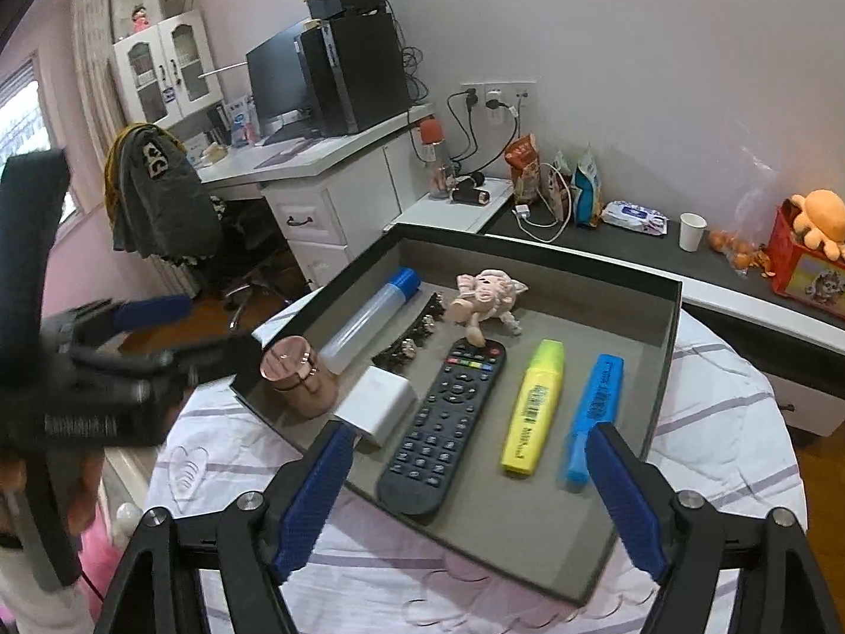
How wide is the yellow highlighter at (540, 387) where the fingers would close on it? Measure in centimetres. Roughly is fine. Number only.
3
Please estimate how far the black remote at (413, 486) lies from the yellow highlighter at (540, 387). Measure in centimetres. Roughly is fine. Number only.
11
I want the one farther from the camera, the white striped cloth or the white charger at (379, 398).
white charger
Can you tell how far the black remote is from the camera? Measure in centimetres. Roughly is fine. Number only.
21
